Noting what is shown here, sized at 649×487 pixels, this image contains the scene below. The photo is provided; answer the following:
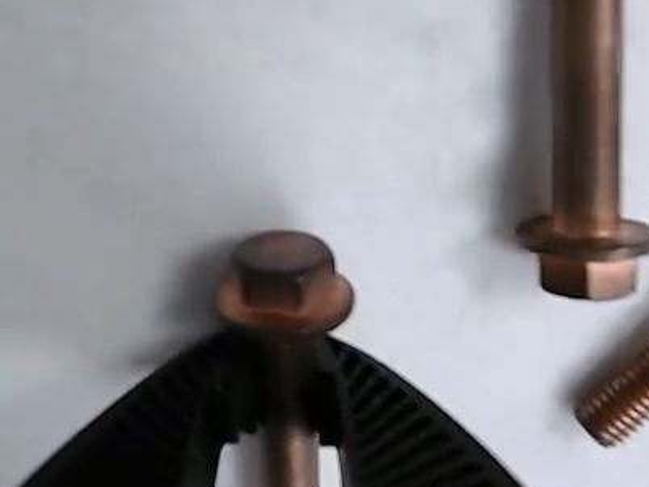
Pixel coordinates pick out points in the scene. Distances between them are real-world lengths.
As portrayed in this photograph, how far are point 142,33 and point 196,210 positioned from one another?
27 mm

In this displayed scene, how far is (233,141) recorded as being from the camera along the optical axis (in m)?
0.110

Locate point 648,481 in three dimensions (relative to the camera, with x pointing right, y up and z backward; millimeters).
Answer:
(62, -45, -142)

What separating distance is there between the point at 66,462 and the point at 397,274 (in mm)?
58

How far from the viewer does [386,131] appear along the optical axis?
11.3 centimetres

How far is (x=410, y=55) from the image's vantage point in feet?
0.359

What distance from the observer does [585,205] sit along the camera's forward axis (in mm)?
109

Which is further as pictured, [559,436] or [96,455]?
[559,436]

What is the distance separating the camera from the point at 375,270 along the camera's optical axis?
0.120m

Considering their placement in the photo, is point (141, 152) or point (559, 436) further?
point (559, 436)

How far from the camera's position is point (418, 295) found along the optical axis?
4.84 inches

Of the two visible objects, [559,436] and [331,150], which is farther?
[559,436]

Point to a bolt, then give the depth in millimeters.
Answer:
(288, 295), 106 millimeters

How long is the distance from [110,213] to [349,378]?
45 millimetres

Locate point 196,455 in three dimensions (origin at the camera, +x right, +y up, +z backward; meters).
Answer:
(-0.017, -0.028, -0.098)

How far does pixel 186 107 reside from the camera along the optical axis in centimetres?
10.8

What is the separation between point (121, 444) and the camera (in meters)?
0.098
